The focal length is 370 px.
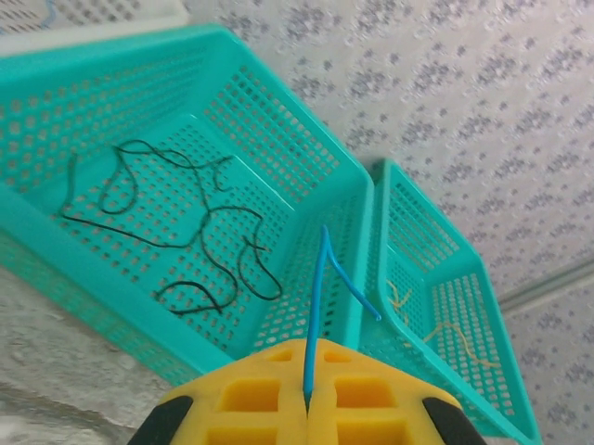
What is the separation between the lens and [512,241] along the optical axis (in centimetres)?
73.8

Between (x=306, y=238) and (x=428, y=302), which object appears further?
(x=428, y=302)

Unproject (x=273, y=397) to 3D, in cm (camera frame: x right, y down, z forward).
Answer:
(-0.5, 3.4, 7.0)

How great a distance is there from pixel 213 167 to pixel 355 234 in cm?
18.2

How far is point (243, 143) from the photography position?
0.458m

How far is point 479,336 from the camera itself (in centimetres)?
50.9

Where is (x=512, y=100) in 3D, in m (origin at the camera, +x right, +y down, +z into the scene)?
(0.305, -0.177, 0.520)

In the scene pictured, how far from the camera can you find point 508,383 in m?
0.435

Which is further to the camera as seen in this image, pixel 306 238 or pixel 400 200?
pixel 400 200

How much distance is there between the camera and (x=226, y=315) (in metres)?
0.320

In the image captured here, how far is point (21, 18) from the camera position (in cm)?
34.0

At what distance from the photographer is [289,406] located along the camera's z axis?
0.061m

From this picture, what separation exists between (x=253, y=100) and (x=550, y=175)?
52.2 cm

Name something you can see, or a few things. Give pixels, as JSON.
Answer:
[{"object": "black cable", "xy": [205, 222]}, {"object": "blue cable", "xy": [318, 287]}]

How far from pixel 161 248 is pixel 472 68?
455 millimetres

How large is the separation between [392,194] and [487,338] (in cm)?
25.5

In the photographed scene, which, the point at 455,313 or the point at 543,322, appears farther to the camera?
the point at 543,322

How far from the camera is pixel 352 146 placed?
56.7cm
